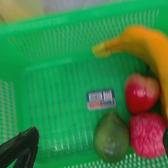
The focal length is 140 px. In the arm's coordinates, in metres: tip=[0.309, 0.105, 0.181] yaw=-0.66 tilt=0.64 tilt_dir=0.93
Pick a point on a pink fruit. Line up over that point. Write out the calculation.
Pink fruit: pixel (147, 134)
Spot straight below the gripper: (102, 120)
Error right in the picture ≈ 0.067 m
Error up in the picture ≈ -0.019 m
Picture right, in the arm's axes = (cos(yaw), sin(yaw)) = (cos(-0.66), sin(-0.66)) = (0.790, -0.613)
Picture up, in the arm's axes = (-sin(yaw), cos(yaw)) = (0.613, 0.790)
Move = error right × picture right + error up × picture up = 0.067 × (0.790, -0.613) + (-0.019) × (0.613, 0.790) = (0.041, -0.056) m
New position = tip + move = (0.309, 0.105) + (0.041, -0.056) = (0.350, 0.049) m
Distance to move = √(0.041² + (-0.056)²) = 0.069 m
Lined up before moving (within 0.02 m)? 0.069 ≥ 0.02, so no
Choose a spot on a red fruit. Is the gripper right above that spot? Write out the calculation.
Red fruit: pixel (142, 92)
Spot straight below the gripper: (102, 120)
Error right in the picture ≈ 0.065 m
Error up in the picture ≈ 0.044 m
Picture right, in the arm's axes = (cos(yaw), sin(yaw)) = (cos(-0.66), sin(-0.66)) = (0.790, -0.613)
Picture up, in the arm's axes = (-sin(yaw), cos(yaw)) = (0.613, 0.790)
Move = error right × picture right + error up × picture up = 0.065 × (0.790, -0.613) + 0.044 × (0.613, 0.790) = (0.078, -0.005) m
New position = tip + move = (0.309, 0.105) + (0.078, -0.005) = (0.387, 0.100) m
Distance to move = √(0.078² + (-0.005)²) = 0.078 m
Lined up (within 0.02 m)? 0.078 ≥ 0.02, so no
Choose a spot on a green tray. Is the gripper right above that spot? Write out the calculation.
Green tray: pixel (55, 88)
Spot straight below the gripper: (102, 120)
Error right in the picture ≈ -0.094 m
Error up in the picture ≈ 0.061 m
Picture right, in the arm's axes = (cos(yaw), sin(yaw)) = (cos(-0.66), sin(-0.66)) = (0.790, -0.613)
Picture up, in the arm's axes = (-sin(yaw), cos(yaw)) = (0.613, 0.790)
Move = error right × picture right + error up × picture up = -0.094 × (0.790, -0.613) + 0.061 × (0.613, 0.790) = (-0.037, 0.106) m
New position = tip + move = (0.309, 0.105) + (-0.037, 0.106) = (0.272, 0.211) m
Distance to move = √((-0.037)² + 0.106²) = 0.112 m
Lined up (within 0.02 m)? 0.112 ≥ 0.02, so no
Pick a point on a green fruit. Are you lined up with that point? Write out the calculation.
Green fruit: pixel (111, 136)
Spot straight below the gripper: (102, 120)
Error right in the picture ≈ 0.014 m
Error up in the picture ≈ -0.023 m
Picture right, in the arm's axes = (cos(yaw), sin(yaw)) = (cos(-0.66), sin(-0.66)) = (0.790, -0.613)
Picture up, in the arm's axes = (-sin(yaw), cos(yaw)) = (0.613, 0.790)
Move = error right × picture right + error up × picture up = 0.014 × (0.790, -0.613) + (-0.023) × (0.613, 0.790) = (-0.003, -0.027) m
New position = tip + move = (0.309, 0.105) + (-0.003, -0.027) = (0.306, 0.078) m
Distance to move = √((-0.003)² + (-0.027)²) = 0.027 m
Lined up (within 0.02 m)? 0.027 ≥ 0.02, so no
